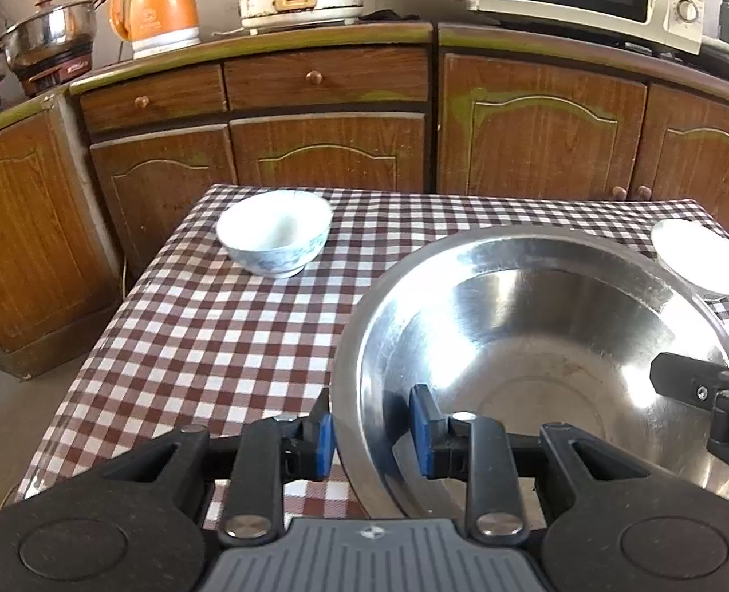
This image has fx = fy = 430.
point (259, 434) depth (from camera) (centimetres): 9.2
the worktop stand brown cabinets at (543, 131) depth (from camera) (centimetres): 64.9
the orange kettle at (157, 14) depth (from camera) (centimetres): 68.8
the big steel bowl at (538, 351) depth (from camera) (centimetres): 18.1
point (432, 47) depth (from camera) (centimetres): 60.7
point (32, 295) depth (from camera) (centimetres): 83.2
